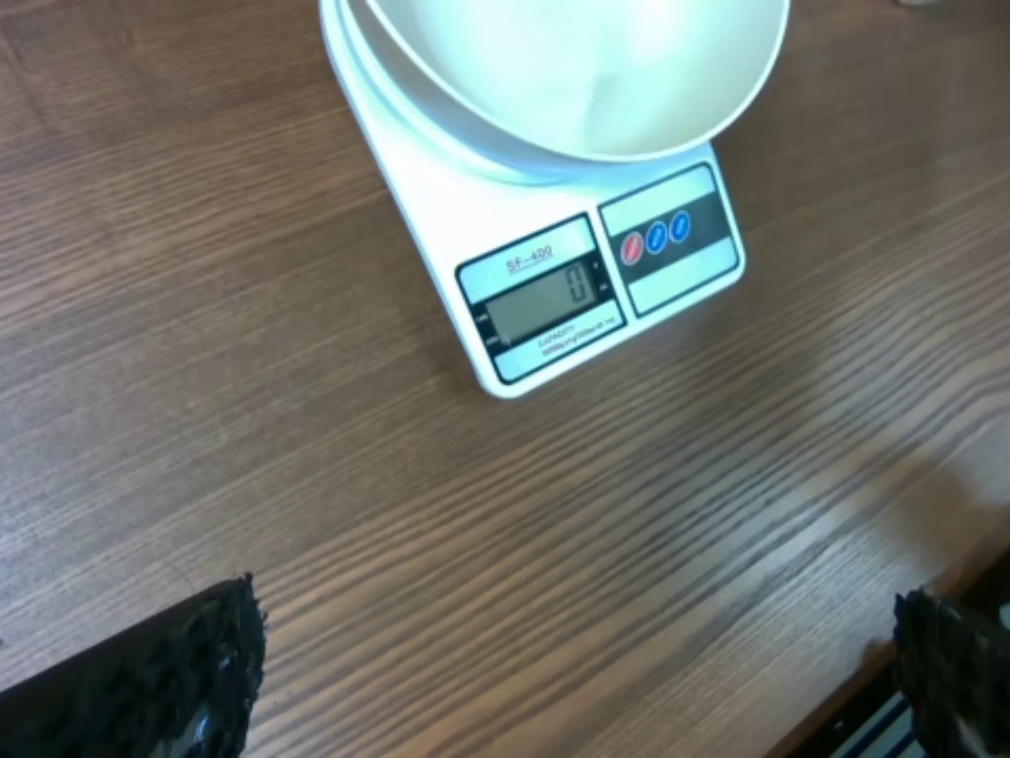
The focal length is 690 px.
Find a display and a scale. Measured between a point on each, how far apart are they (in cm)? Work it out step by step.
Display: pixel (554, 295), depth: about 30.1 cm
Scale: pixel (573, 255), depth: about 30.3 cm
Difference across the image: about 2.0 cm
Depth difference = 30.3 - 30.1 = 0.2 cm
Straight-line distance = sqrt(difference across the image^2 + depth difference^2) = sqrt(2.0^2 + 0.2^2) = 2.0 cm
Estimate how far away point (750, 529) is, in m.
0.37
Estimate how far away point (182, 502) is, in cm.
25.8
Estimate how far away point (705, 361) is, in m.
0.35
